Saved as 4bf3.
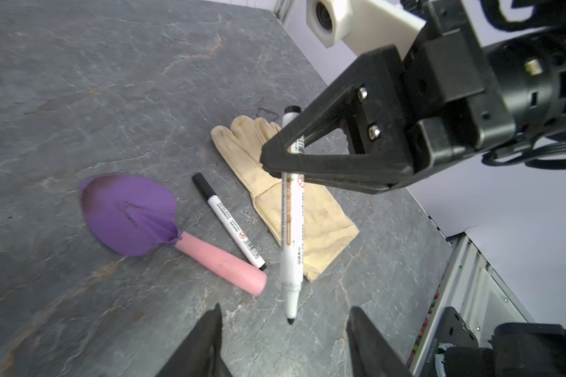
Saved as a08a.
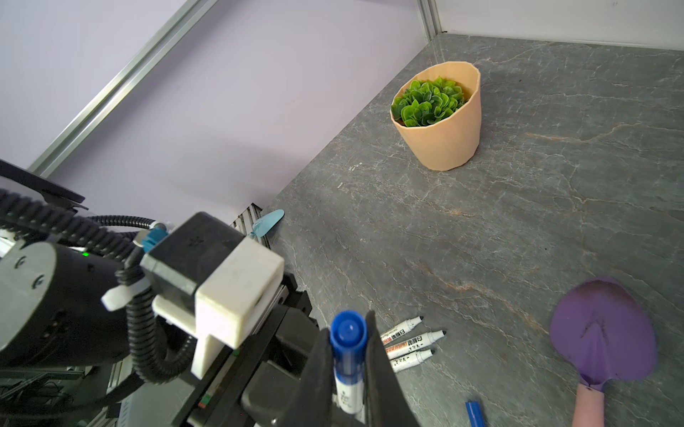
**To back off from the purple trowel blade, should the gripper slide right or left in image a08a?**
left

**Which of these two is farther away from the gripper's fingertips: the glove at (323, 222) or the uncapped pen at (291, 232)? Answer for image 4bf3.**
glove

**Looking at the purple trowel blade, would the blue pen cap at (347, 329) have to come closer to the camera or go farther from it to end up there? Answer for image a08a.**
farther

